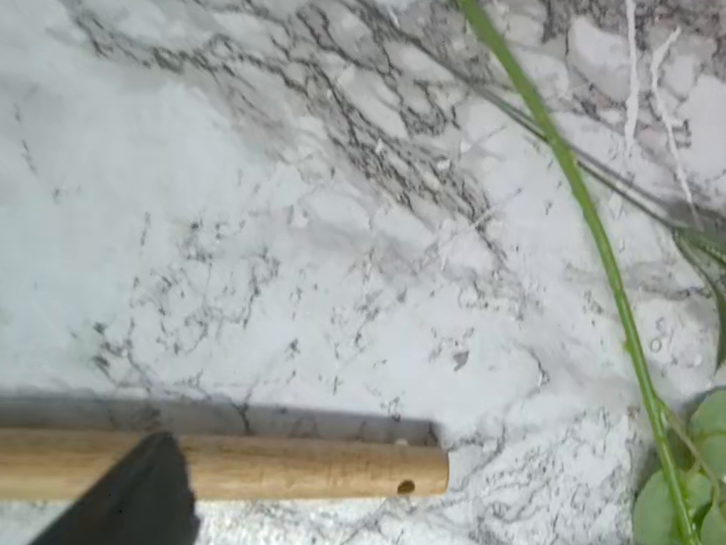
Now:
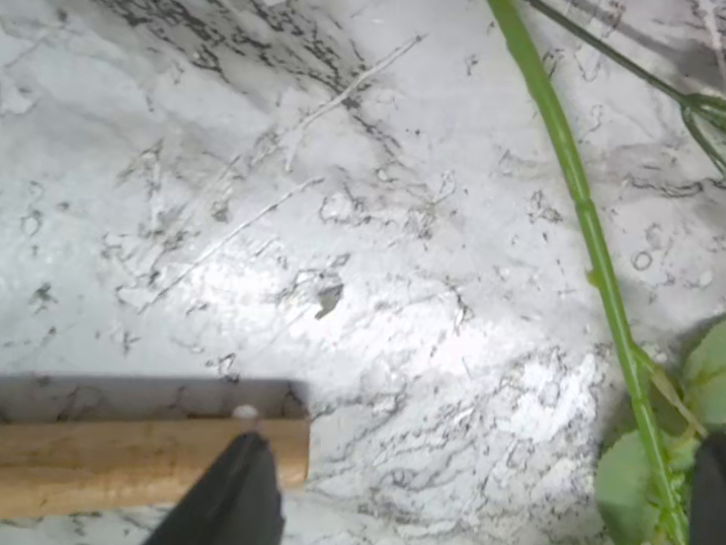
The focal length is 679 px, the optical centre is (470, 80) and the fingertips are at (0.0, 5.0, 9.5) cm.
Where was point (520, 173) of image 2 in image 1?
[577, 278]
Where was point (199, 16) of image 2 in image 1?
[403, 174]
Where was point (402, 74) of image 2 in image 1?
[509, 212]
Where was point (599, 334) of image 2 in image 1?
[631, 399]
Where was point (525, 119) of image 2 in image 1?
[580, 242]
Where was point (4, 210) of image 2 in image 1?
[281, 288]
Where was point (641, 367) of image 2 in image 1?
[664, 420]
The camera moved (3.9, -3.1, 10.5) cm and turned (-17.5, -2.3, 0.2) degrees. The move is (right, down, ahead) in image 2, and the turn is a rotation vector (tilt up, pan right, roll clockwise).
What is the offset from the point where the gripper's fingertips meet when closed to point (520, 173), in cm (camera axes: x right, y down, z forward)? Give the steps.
Same point in image 1: (577, 278)
Lens distortion: small, but non-square pixels can throw off triangulation
Estimated depth ≈ 15.9 cm
Right of the camera ≈ 1.2 cm
Down from the camera ≈ 2.0 cm
Offset = (right, down, depth) − fingertips = (1.2, 2.0, 15.9) − (0.0, 5.0, 9.5) = (1.2, -3.0, 6.4) cm
Would closing now pinch that exact spot? no
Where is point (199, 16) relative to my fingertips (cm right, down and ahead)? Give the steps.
Same point in image 1: (403, 174)
Lens distortion: small
Without the rotation = (403, 174) rotated by (17.5, 2.3, -0.2) degrees = (430, -35)
Shift in x = 430 − 199 = 231 px
Pixels from centre = 430 − 470 = -40 px
Depth = (focal length × move right − pixels from centre × move ahead) ÷ shift = (679 × 3.9 − (-40) × 10.5) ÷ 231 = (2648.1 − (-420)) ÷ 231 = 3068.1 ÷ 231 = 13.3 cm
Right of the camera = (x − centre x) × depth ÷ focal length = (199 − 470) × 13.3 ÷ 679 = -5.3 cm
Down from the camera = (y − centre y) × depth ÷ focal length = (16 − 80) × 13.3 ÷ 679 = -1.3 cm
Offset = (right, down, depth) − fingertips = (-5.3, -1.3, 13.3) − (0.0, 5.0, 9.5) = (-5.3, -6.3, 3.8) cm
Would closing now pinch that exact spot? no
